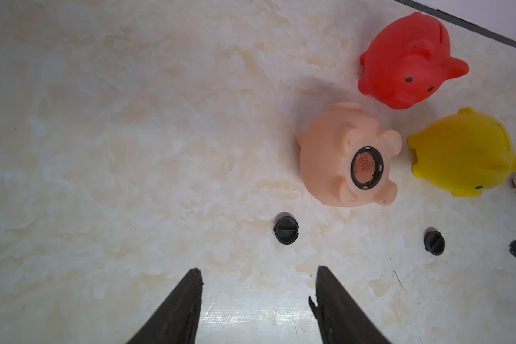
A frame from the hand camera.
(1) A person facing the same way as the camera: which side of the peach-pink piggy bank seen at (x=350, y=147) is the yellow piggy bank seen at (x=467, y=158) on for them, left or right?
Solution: Right.
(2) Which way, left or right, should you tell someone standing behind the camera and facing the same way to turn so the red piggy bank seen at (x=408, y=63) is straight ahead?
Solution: Right.
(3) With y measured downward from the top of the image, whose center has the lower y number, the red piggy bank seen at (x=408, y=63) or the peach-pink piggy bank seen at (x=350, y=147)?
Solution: The red piggy bank.
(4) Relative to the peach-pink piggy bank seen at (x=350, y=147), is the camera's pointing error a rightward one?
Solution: No.
